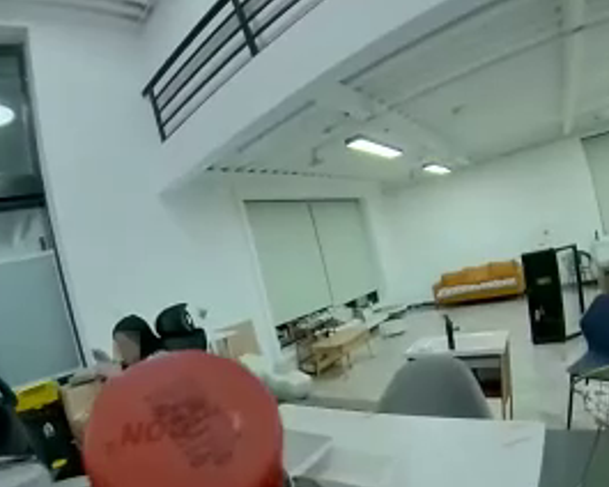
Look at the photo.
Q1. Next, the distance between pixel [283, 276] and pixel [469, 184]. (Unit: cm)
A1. 378.3

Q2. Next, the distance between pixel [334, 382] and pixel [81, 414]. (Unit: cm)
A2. 268.3

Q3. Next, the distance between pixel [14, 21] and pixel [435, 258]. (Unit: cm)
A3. 702.7

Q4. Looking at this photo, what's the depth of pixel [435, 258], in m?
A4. 6.487

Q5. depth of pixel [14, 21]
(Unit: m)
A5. 2.592

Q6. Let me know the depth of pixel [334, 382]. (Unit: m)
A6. 3.758

